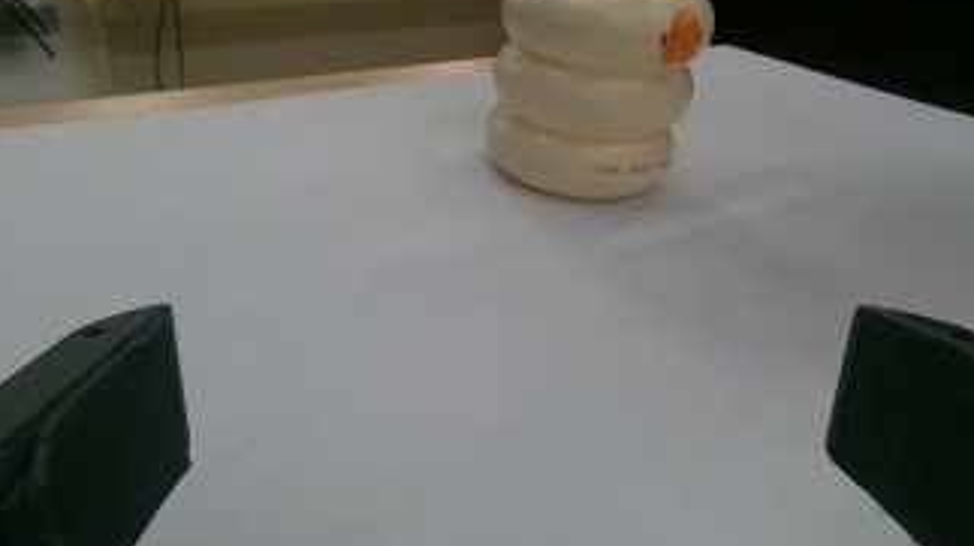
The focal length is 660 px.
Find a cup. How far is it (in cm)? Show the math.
Pixel: (598, 82)
Edge pixels: (496, 66), (693, 93)
Apparent span = √((693 - 496)² + (93 - 66)²) = 199 px
True span ≈ 9.7 cm
Distance from the camera = focal length × true span / apparent span = 660 × 9.7 / 199 = 32.2 cm
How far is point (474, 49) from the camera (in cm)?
176.7
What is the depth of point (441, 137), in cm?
39.4
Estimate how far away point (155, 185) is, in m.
0.311
